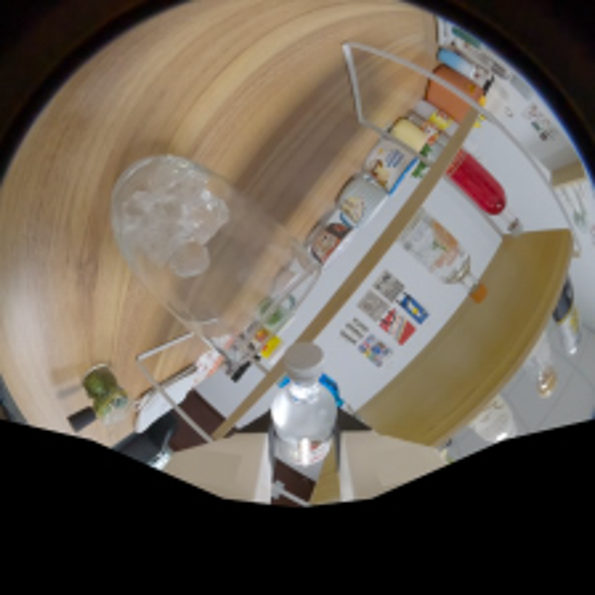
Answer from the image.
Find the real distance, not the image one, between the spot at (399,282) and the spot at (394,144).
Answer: Somewhere around 155.7 centimetres.
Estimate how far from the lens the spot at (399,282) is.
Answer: Close to 184.1 centimetres.
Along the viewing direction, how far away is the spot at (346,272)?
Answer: Close to 195.8 centimetres.
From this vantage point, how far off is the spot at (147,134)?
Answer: 9.2 centimetres.
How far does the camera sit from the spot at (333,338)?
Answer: The depth is 209.1 centimetres.
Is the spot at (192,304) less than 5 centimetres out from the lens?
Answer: no
